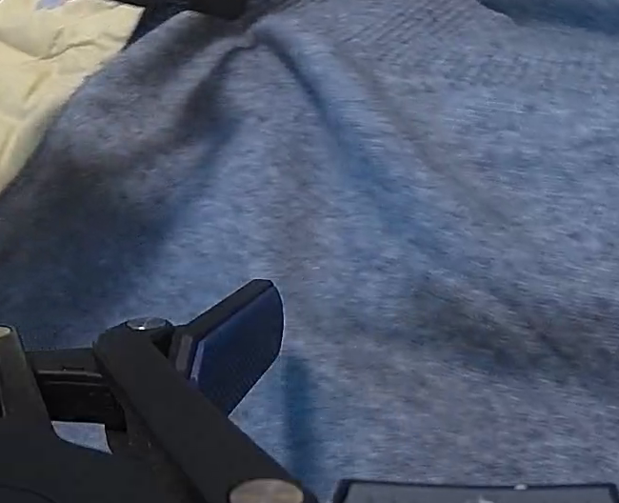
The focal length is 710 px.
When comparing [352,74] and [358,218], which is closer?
[358,218]

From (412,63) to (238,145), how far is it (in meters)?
0.075

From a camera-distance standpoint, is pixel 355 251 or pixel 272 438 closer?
pixel 272 438

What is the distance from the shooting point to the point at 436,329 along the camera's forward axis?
0.175 metres

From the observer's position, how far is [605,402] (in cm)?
15.5

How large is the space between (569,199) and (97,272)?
0.477 feet

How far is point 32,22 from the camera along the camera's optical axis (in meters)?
0.392

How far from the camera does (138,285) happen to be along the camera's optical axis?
214 millimetres

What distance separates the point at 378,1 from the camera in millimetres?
290

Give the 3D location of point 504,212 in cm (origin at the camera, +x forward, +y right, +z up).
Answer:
(19.1, 5.3, 1.0)

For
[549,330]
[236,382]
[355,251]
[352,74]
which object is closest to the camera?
[236,382]

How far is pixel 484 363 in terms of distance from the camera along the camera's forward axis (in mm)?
169

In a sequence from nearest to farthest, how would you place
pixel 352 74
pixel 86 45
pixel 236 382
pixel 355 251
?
1. pixel 236 382
2. pixel 355 251
3. pixel 352 74
4. pixel 86 45

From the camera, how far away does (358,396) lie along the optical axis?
0.561ft

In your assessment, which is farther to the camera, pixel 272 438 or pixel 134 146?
pixel 134 146

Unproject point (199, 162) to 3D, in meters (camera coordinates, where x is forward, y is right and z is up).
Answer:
(0.237, -0.037, 0.029)

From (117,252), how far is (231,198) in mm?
42

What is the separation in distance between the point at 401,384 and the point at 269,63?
14.7cm

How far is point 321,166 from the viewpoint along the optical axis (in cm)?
22.3

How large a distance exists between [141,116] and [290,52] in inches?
2.44

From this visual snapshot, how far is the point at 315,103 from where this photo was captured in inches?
9.42

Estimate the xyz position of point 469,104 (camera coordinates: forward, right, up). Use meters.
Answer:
(0.229, 0.053, 0.049)

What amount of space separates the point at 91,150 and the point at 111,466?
20.1 centimetres
